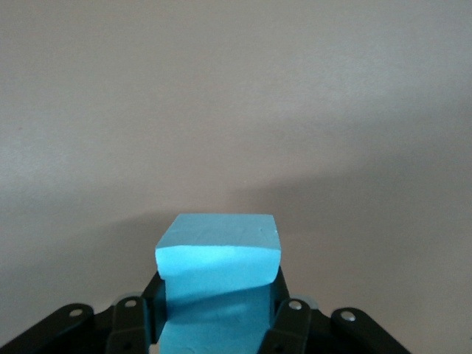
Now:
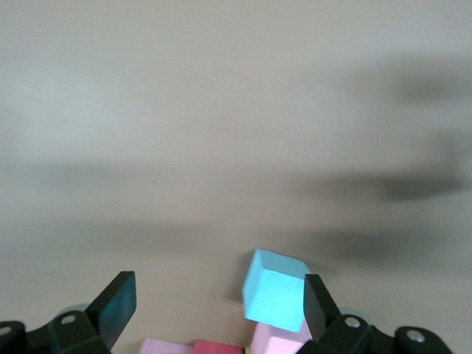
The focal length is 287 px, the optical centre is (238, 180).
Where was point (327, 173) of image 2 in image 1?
[328, 179]
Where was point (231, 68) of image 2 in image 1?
[192, 97]
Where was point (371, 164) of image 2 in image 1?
[370, 155]
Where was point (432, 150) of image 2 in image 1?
[427, 122]
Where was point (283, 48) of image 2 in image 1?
[243, 57]
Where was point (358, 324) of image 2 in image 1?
on the gripper
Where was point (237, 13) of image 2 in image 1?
[181, 32]
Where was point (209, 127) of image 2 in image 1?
[188, 169]
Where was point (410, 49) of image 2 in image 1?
[378, 22]
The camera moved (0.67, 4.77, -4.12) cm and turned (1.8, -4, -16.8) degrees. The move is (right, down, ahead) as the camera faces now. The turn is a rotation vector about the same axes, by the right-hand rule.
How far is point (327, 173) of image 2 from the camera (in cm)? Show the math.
Match in image 1: (328, 179)
Lens distortion: small
Without the rotation = (328, 179) rotated by (-1.8, 4, 16.8) degrees = (345, 218)
Parallax in y = 218 − 173 = 45 px
Pixels from centre = 218 − 180 = 38 px
Depth = (focal length × move down − pixels from centre × move ahead) ÷ parallax = (287 × 4.77 − 38 × (-4.12)) ÷ 45 = (1368.99 − (-156.56)) ÷ 45 = 1525.55 ÷ 45 = 33.9 cm
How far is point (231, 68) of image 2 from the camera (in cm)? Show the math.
Match in image 1: (192, 97)
Lens distortion: small
Without the rotation = (192, 97) rotated by (-1.8, 4, 16.8) degrees = (237, 100)
Parallax in y = 100 − 68 = 32 px
Pixels from centre = 100 − 180 = -80 px
Depth = (focal length × move down − pixels from centre × move ahead) ÷ parallax = (287 × 4.77 − (-80) × (-4.12)) ÷ 32 = (1368.99 − 329.6) ÷ 32 = 1039.39 ÷ 32 = 32.5 cm
